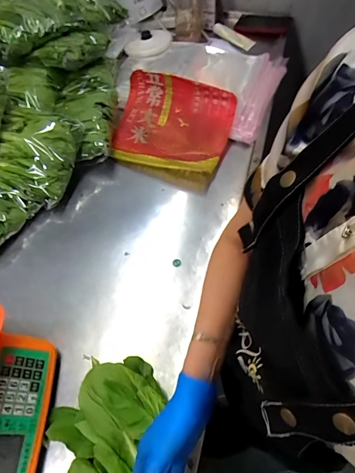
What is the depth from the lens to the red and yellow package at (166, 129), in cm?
80.0
